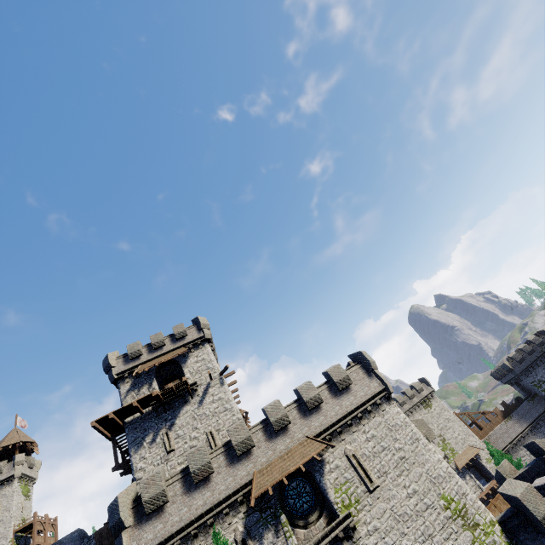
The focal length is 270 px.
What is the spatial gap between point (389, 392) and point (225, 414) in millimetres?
15155

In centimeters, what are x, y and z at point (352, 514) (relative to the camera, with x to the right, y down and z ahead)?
(499, 1502, 1689)

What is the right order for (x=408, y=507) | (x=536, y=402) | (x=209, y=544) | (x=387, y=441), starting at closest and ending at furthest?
(x=209, y=544) → (x=408, y=507) → (x=387, y=441) → (x=536, y=402)

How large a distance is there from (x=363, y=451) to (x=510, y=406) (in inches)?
2110

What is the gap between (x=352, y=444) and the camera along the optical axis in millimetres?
19641

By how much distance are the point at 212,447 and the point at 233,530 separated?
8.23 m

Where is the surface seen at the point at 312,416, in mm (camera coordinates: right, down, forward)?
(2999, 10933, 20641)

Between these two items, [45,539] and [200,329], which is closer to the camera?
[200,329]

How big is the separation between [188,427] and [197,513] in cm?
941

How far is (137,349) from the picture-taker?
3014cm

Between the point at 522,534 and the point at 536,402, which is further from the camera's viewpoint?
the point at 536,402

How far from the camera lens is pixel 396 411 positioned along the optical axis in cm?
2131

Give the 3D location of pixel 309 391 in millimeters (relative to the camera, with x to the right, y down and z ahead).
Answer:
(2927, 9386, 21531)

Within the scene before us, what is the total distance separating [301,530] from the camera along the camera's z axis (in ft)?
54.4

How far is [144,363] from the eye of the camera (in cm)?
2959

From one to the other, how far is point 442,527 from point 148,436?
23117mm

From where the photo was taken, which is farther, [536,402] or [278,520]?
[536,402]

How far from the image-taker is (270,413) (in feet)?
66.6

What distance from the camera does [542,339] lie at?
5419 centimetres

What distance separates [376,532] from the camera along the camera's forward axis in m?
16.3

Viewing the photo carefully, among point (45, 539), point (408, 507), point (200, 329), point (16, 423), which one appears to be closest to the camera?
point (408, 507)

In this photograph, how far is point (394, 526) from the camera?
16.5 metres

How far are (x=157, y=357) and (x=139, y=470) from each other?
10.3 m
